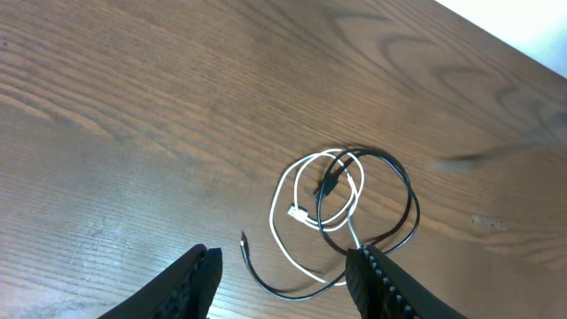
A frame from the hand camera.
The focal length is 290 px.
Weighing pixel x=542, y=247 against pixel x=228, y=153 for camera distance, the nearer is pixel x=228, y=153.
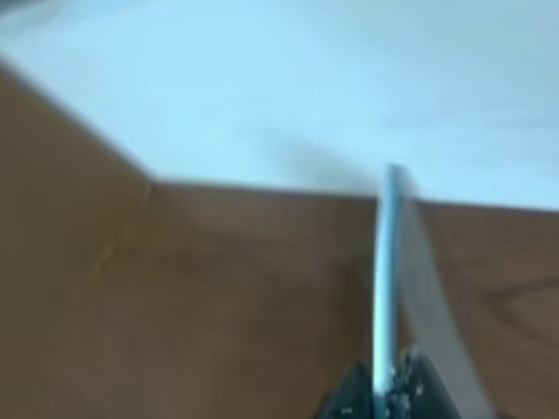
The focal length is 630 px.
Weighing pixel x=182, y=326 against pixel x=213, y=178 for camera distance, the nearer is pixel x=182, y=326.
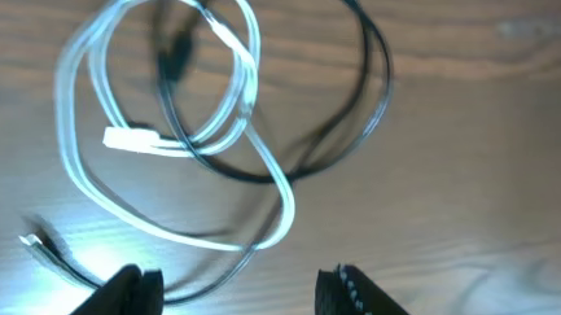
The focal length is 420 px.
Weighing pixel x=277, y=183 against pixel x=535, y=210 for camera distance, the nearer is pixel x=277, y=183.
